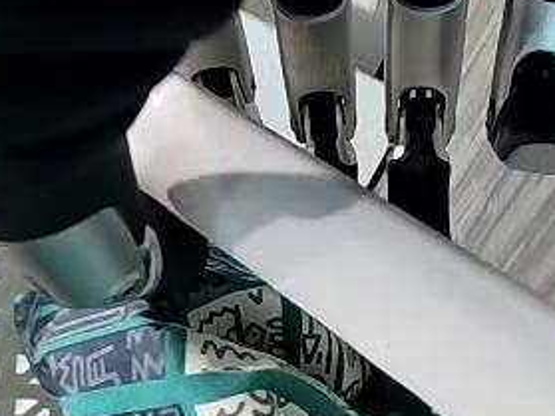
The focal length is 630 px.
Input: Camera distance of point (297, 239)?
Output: 10.3 cm
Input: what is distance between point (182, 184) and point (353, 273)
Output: 3.5 cm
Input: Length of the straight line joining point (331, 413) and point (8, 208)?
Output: 6.4 cm
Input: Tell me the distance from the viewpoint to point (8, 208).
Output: 7.3 cm
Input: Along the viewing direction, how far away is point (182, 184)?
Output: 11.3 cm
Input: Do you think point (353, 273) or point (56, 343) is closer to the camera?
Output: point (353, 273)
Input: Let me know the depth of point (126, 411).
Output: 11.5 cm
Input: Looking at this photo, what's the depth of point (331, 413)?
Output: 10.9 cm
